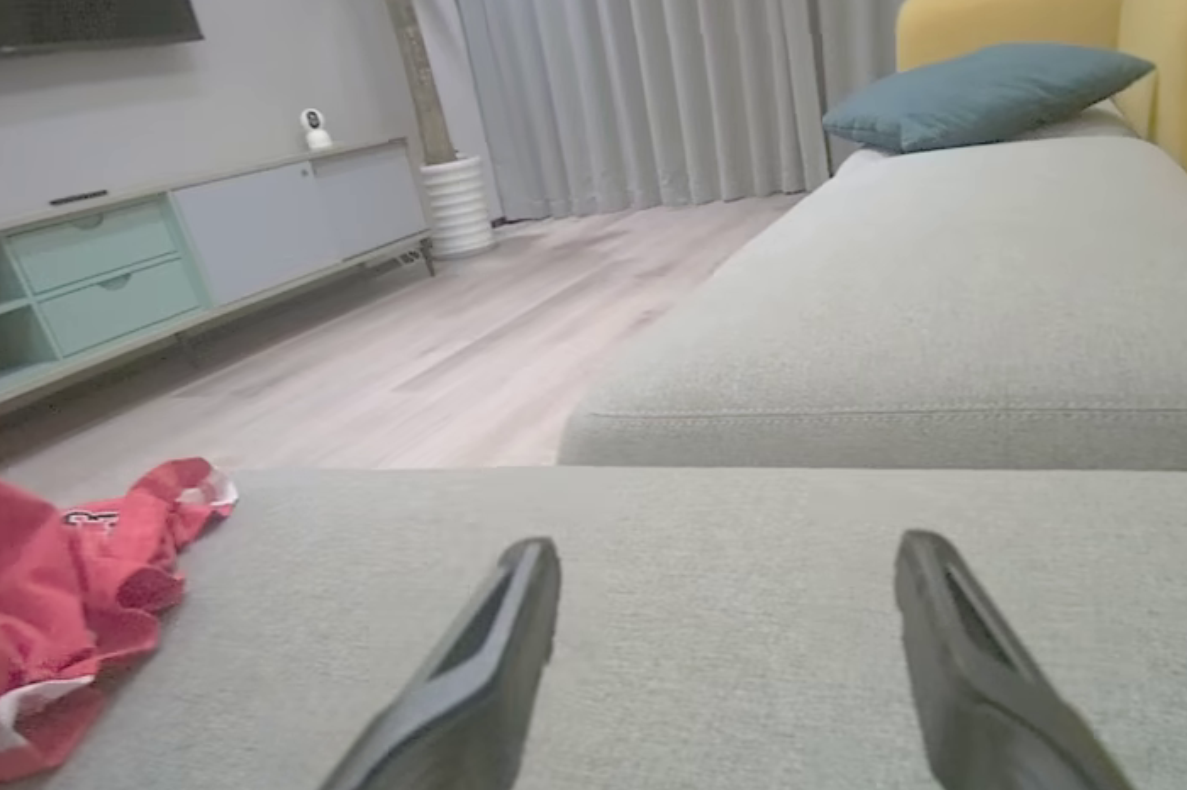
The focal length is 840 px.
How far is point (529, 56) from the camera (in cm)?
377.6
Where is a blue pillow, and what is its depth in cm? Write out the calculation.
Pixel: (958, 102)
Edge pixels: (844, 137), (1125, 54)
Span in the image = √((1125 − 844)² + (137 − 54)²) = 293 px
Physical span ≈ 52.1 cm
Depth = focal length × physical span ÷ span in the image = 840 × 52.1 ÷ 293 = 149.4 cm
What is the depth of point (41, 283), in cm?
191.1
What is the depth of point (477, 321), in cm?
241.3
